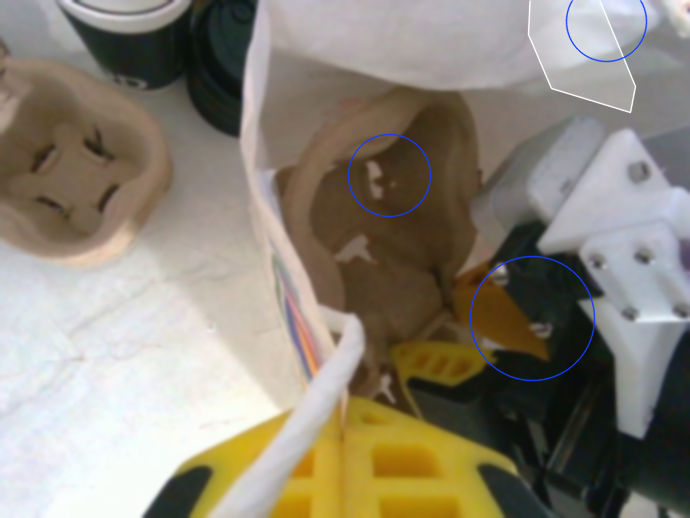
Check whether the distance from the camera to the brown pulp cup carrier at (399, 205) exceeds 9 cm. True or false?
True
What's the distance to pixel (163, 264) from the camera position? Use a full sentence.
From the lens, pixel (163, 264) is about 31.2 cm away.
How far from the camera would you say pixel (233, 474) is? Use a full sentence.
The z-distance from the camera to pixel (233, 474) is 6.1 cm.
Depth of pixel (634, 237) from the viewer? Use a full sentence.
Measured from the camera, pixel (634, 237) is 9.0 cm away.
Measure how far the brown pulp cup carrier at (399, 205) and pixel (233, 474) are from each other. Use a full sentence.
Pixel (233, 474) lies at a distance from the brown pulp cup carrier at (399, 205) of about 16.5 cm.
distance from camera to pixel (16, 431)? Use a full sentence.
In camera coordinates, pixel (16, 431) has a depth of 27.4 cm.
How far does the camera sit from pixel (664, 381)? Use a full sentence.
Pixel (664, 381) is at a depth of 11.9 cm.
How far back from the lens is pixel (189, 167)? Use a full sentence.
Pixel (189, 167) lies at roughly 32.5 cm from the camera.
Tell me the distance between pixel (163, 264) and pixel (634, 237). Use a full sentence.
The real-world distance between pixel (163, 264) and pixel (634, 237) is approximately 29.4 cm.
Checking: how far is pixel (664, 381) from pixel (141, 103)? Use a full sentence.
The estimated distance from pixel (141, 103) to pixel (664, 381) is 35.0 cm.
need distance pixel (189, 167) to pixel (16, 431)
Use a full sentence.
The vector from pixel (189, 167) to pixel (16, 431) has a length of 21.2 cm.
